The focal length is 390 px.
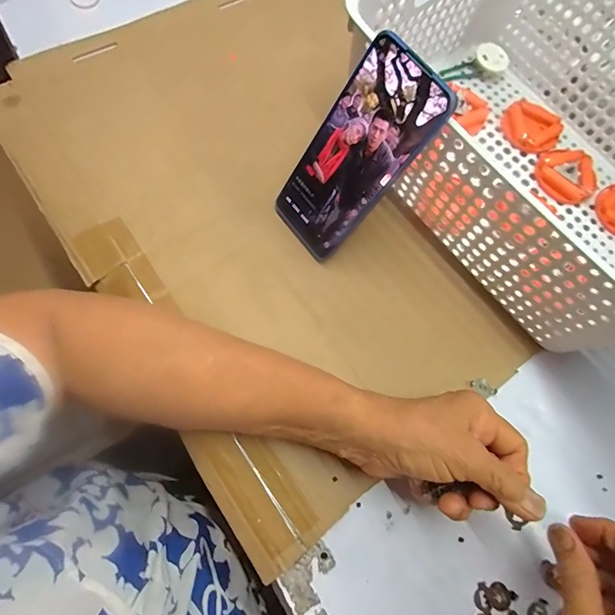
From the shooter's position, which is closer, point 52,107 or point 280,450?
point 280,450

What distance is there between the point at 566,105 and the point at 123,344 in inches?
20.05

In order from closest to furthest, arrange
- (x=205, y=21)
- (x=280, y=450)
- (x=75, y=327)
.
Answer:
1. (x=75, y=327)
2. (x=280, y=450)
3. (x=205, y=21)

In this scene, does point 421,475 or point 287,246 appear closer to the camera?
point 421,475

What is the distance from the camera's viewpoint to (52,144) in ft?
1.233

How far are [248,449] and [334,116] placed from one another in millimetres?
269

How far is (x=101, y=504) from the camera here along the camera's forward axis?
0.880 feet

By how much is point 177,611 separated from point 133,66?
490 millimetres

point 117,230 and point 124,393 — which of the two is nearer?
point 124,393

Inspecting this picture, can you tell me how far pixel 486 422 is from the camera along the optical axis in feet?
0.872

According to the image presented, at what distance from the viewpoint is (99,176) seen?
371 millimetres

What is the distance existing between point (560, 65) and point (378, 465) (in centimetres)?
45.7

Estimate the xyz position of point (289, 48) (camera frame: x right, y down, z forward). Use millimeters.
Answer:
(-21, -295, 446)

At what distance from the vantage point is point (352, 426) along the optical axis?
0.250m

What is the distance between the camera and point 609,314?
269mm

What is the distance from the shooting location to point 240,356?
270 mm

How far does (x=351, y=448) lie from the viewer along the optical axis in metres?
0.259

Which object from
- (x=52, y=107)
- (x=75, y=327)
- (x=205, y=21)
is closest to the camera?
(x=75, y=327)

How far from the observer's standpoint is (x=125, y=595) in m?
0.228

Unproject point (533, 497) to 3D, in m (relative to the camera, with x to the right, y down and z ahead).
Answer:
(0.143, 0.120, 0.247)

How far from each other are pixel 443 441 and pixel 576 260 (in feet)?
0.495

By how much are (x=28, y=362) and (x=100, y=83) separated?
0.315 m

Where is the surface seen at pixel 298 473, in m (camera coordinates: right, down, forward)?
(-0.007, 0.129, 0.304)
